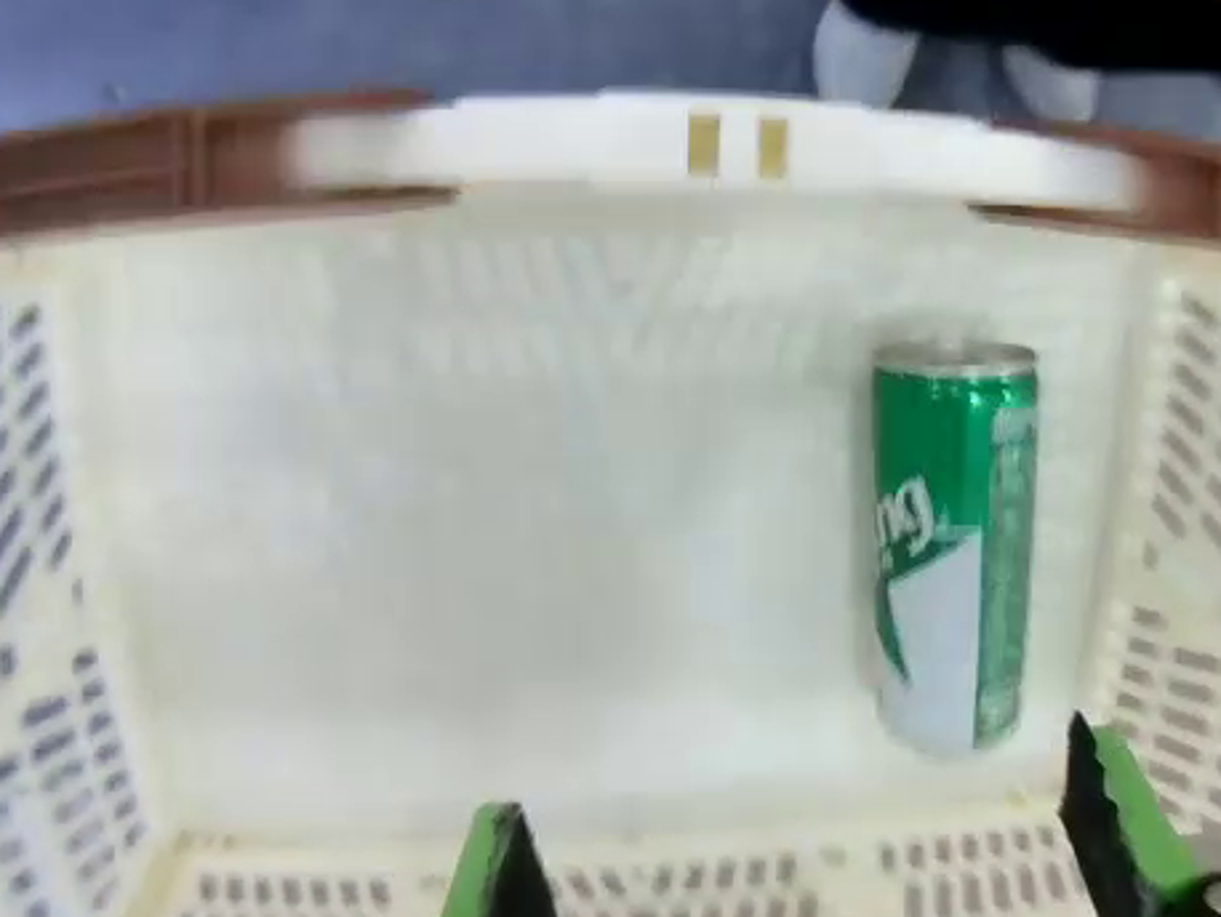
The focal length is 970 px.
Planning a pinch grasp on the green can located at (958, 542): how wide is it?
Approximately 2.0 inches.
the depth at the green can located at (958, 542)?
Approximately 11.4 inches.
